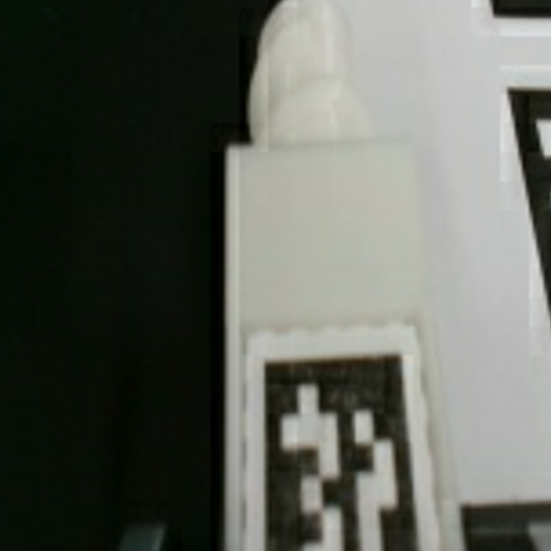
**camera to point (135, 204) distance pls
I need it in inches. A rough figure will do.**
5in

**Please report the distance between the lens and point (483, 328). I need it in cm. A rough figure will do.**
12cm

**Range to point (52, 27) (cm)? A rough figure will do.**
14cm

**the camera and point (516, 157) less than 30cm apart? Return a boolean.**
true

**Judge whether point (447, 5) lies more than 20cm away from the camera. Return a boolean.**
false

